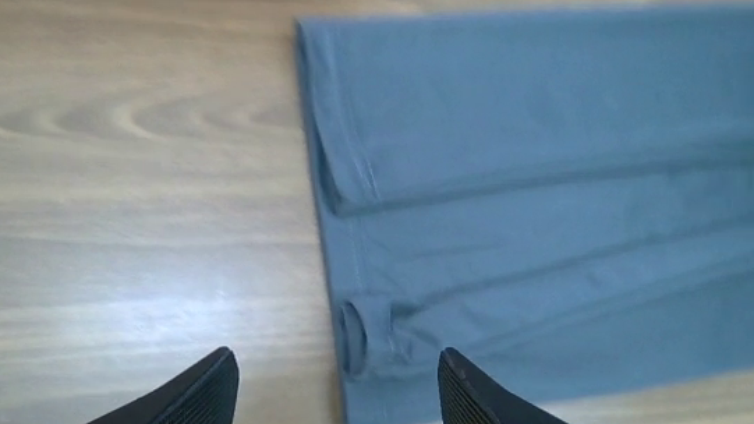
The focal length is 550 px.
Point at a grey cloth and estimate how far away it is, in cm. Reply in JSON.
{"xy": [556, 194], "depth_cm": 29.7}
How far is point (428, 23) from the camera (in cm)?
29.6
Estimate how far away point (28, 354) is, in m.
0.246
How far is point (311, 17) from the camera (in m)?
0.286
